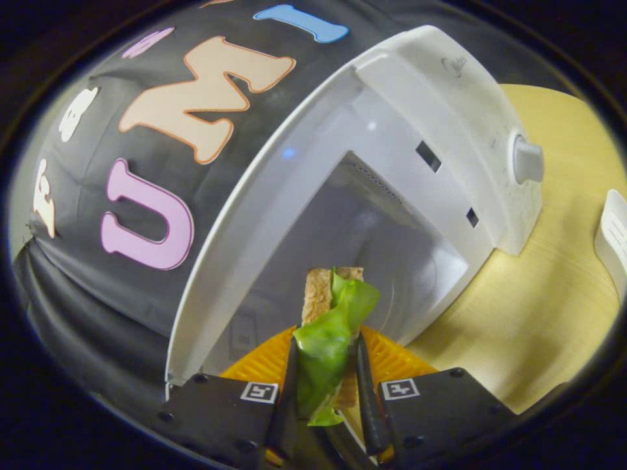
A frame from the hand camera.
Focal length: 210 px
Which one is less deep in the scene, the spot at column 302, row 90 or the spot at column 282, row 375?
The nearer one is the spot at column 282, row 375.
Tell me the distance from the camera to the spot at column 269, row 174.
Its depth is about 82mm.
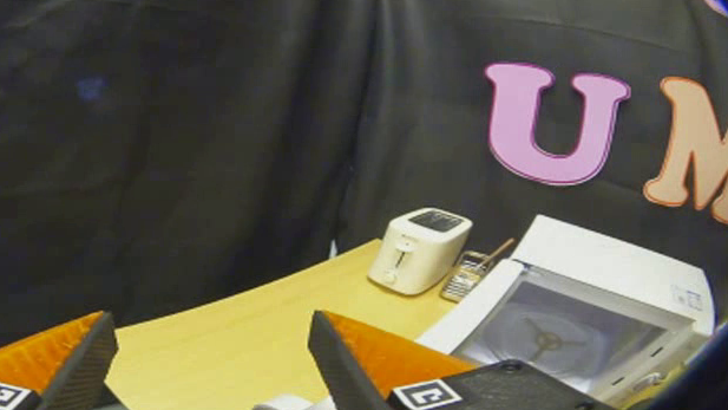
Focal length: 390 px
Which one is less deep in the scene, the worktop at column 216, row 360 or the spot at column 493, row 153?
The nearer one is the worktop at column 216, row 360.
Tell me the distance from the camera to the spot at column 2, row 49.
Its depth is about 311mm.
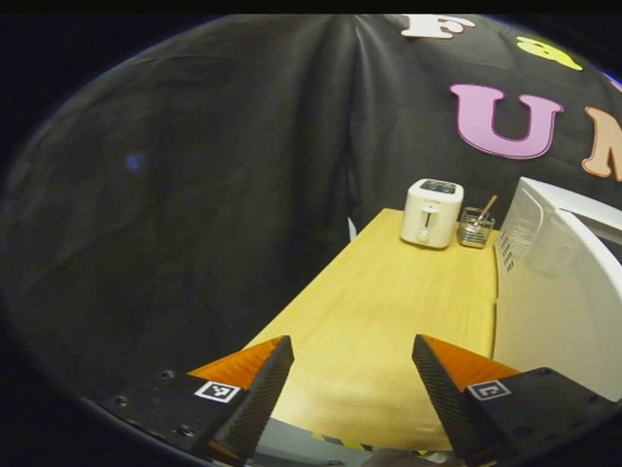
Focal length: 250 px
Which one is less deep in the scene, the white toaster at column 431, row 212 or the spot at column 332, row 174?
The nearer one is the white toaster at column 431, row 212.
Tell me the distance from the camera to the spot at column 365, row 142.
Its depth is about 702mm.
